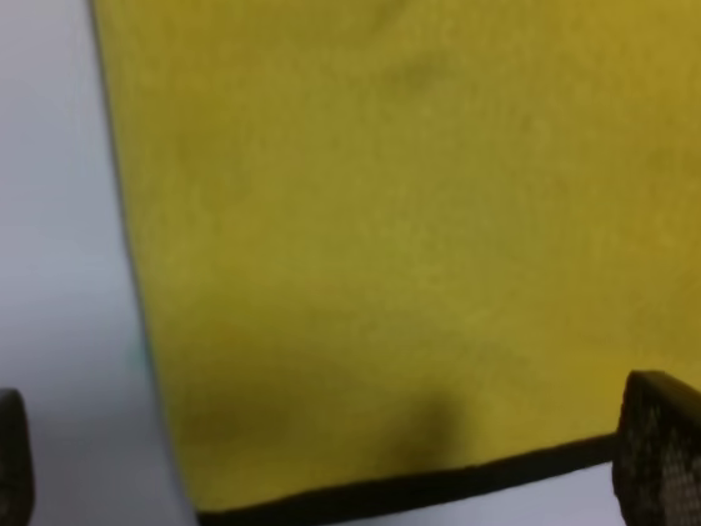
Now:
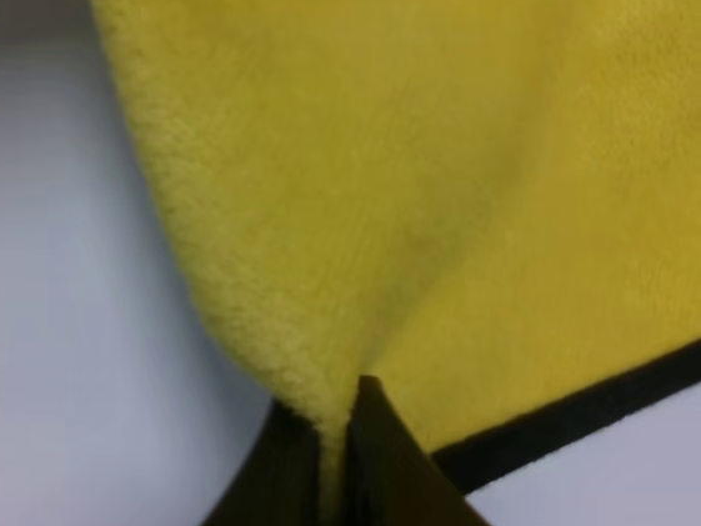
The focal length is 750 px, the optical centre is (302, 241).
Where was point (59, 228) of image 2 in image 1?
out of view
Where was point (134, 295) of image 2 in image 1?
out of view
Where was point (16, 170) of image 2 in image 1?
out of view
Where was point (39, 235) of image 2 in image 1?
out of view
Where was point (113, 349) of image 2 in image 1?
out of view
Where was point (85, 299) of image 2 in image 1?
out of view
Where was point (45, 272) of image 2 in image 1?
out of view
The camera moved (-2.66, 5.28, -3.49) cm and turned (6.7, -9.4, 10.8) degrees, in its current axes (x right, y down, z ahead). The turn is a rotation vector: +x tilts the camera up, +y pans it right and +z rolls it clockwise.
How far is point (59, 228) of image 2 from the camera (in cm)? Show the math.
Match in image 1: out of view, so can't triangulate
Depth by eye ≈ 16.8 cm
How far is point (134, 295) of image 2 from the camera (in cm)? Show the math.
Match in image 1: out of view, so can't triangulate
Depth by eye ≈ 17.3 cm
